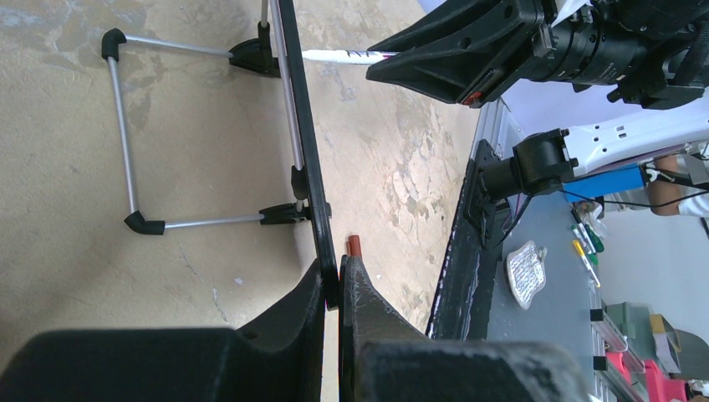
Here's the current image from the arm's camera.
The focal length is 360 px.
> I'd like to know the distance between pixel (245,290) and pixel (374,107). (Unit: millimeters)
approximately 300 millimeters
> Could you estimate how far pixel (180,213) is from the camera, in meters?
approximately 0.275 meters
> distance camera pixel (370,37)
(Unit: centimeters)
approximately 52.8 centimeters
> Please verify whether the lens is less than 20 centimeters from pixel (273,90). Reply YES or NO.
NO
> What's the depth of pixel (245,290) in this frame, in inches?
approximately 11.6 inches
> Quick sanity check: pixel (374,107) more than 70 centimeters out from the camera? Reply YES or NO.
NO
